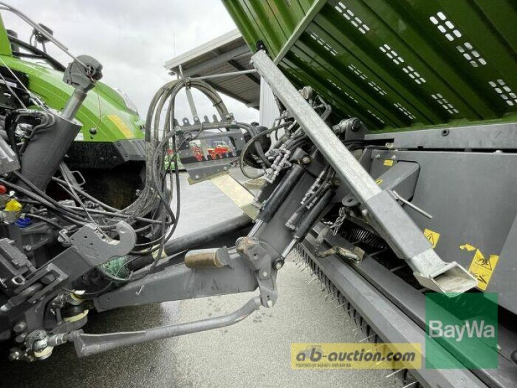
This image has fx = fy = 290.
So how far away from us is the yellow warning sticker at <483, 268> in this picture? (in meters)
0.993 meters
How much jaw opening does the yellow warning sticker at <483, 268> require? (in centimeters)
8.5 centimeters
